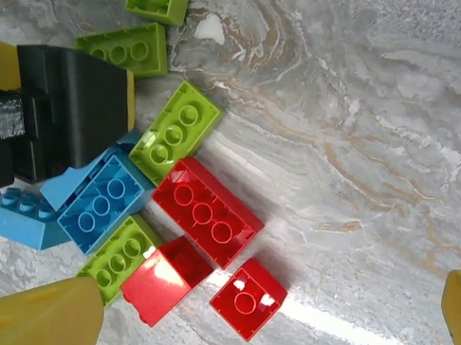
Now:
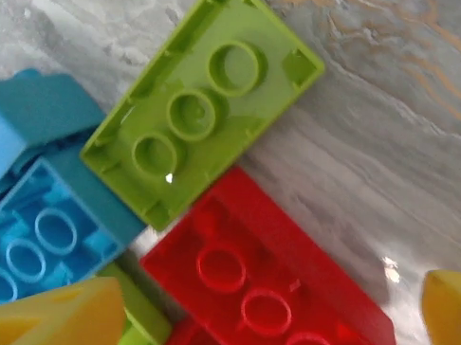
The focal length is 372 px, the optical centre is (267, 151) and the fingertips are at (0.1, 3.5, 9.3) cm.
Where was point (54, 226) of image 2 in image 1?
[116, 186]
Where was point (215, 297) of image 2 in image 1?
[181, 208]
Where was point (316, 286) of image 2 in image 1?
[224, 201]
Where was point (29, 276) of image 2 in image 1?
[101, 214]
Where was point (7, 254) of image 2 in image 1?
[93, 204]
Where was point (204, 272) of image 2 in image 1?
[176, 197]
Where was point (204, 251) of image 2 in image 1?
[177, 187]
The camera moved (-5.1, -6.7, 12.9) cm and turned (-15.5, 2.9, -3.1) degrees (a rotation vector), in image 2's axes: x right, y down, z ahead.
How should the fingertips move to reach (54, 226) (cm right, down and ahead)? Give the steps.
Match in image 1: (116, 186)
Lens distortion: small
Without the rotation = (116, 186) rotated by (15.5, -2.9, 3.1) degrees = (92, 75)
Disparity in y = 75 - 226 = -151 px
Pixels from centre = 75 - 151 = -76 px
Depth = (focal length * move down - pixels from centre * move ahead) / disparity = (372 * (-6.7) - (-76) * 12.9) / (-151) = (-2492.4 - (-980.4)) / (-151) = -1512 / (-151) = 10.0 cm
Right of the camera = (x - centre x) * depth / focal length = (54 - 267) * 10.0 / 372 = -5.7 cm
Down from the camera = (y - centre y) * depth / focal length = (226 - 151) * 10.0 / 372 = 2.0 cm
From the fingertips = (right, down, depth) - fingertips = (-5.7, 2.0, 10.0) - (0.1, 3.5, 9.3) = (-5.8, -1.5, 0.7) cm
Is that point where the fingertips would close? no
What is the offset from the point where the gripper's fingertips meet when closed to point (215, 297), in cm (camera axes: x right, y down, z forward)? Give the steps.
Match in image 1: (181, 208)
Lens distortion: small
Without the rotation = (181, 208) rotated by (15.5, -2.9, 3.1) degrees = (161, 102)
Disparity in y = 102 - 297 = -195 px
Pixels from centre = 102 - 151 = -49 px
Depth = (focal length * move down - pixels from centre * move ahead) / disparity = (372 * (-6.7) - (-49) * 12.9) / (-195) = (-2492.4 - (-632.1)) / (-195) = -1860.3 / (-195) = 9.5 cm
Right of the camera = (x - centre x) * depth / focal length = (215 - 267) * 9.5 / 372 = -1.3 cm
Down from the camera = (y - centre y) * depth / focal length = (297 - 151) * 9.5 / 372 = 3.7 cm
From the fingertips = (right, down, depth) - fingertips = (-1.3, 3.7, 9.5) - (0.1, 3.5, 9.3) = (-1.4, 0.2, 0.2) cm
Is that point where the fingertips would close? yes
